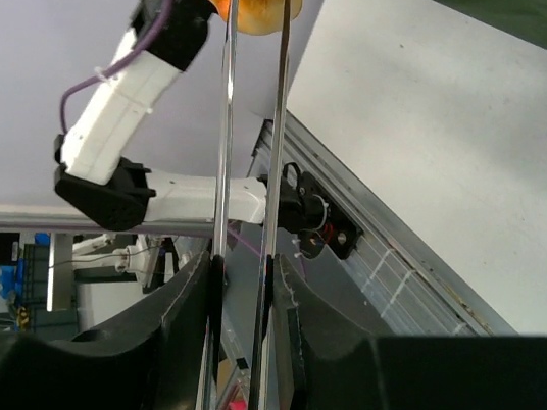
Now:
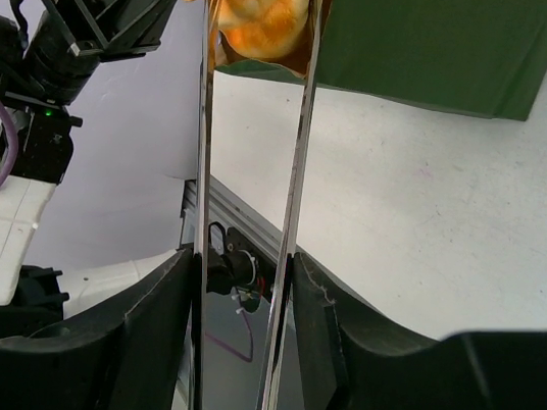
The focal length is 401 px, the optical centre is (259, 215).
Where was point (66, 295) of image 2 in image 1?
[153, 192]
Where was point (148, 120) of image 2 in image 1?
[244, 49]
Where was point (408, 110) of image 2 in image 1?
out of view
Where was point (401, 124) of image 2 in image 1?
[536, 83]
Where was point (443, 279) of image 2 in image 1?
[543, 252]
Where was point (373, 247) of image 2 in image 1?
[466, 209]
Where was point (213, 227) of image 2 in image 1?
[289, 167]
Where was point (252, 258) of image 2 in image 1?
[325, 204]
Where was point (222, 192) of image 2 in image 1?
[302, 135]
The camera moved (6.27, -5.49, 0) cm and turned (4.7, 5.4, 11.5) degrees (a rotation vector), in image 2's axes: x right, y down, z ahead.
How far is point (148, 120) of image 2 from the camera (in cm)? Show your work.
Same point in image 1: (244, 49)
Lens distortion: small
Without the rotation = (244, 49) rotated by (-4.7, -5.4, -11.5) degrees = (178, 94)
Disparity in x = 178 - 148 = 30 px
Pixels from centre = 178 - 259 = -81 px
Depth = (focal length * move right - pixels from centre * move ahead) / disparity = (401 * 6.27 - (-81) * 0) / 30 = (2514.27 - 0) / 30 = 2514.27 / 30 = 83.8 cm
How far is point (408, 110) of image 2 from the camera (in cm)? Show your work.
Same point in image 1: out of view, so can't triangulate
Estimated depth ≈ 46.8 cm
